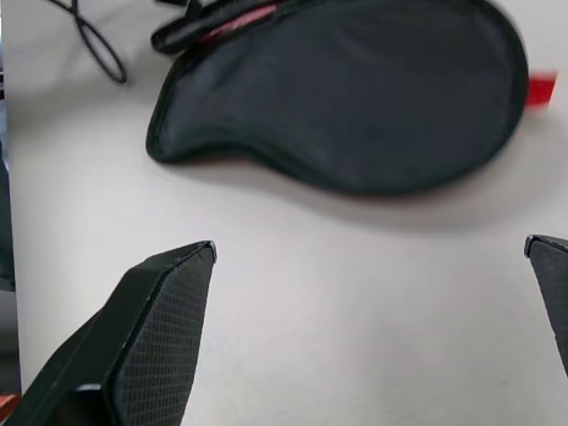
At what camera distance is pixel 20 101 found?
404 millimetres

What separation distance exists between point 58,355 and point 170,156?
28.1cm

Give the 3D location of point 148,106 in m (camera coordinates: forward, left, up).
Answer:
(0.387, 0.106, 0.084)

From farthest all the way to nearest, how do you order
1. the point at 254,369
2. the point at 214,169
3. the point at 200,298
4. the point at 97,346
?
the point at 214,169 > the point at 254,369 > the point at 200,298 > the point at 97,346

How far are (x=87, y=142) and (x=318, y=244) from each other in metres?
0.201

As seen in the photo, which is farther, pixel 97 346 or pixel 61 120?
pixel 61 120

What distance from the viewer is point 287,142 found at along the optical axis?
314 millimetres

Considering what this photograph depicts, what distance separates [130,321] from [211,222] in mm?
234

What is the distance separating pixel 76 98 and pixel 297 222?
0.231 meters

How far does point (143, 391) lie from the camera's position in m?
0.069

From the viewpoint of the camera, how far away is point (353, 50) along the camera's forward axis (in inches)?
14.04

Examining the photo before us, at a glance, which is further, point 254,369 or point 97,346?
point 254,369

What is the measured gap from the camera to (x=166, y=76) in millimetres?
409

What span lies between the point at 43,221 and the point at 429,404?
0.263 metres

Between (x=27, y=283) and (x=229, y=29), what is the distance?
0.239 metres

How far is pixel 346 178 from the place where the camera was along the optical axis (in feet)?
0.970

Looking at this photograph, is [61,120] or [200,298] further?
[61,120]

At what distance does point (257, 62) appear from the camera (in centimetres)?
36.8

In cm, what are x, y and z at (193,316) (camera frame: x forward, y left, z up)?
(9.2, 1.7, -2.0)

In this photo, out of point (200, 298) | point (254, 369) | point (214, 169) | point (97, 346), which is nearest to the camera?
point (97, 346)

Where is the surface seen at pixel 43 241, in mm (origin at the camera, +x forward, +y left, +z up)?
(316, 152, -18)

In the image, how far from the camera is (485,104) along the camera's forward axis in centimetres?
30.8

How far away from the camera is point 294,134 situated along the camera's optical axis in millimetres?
317
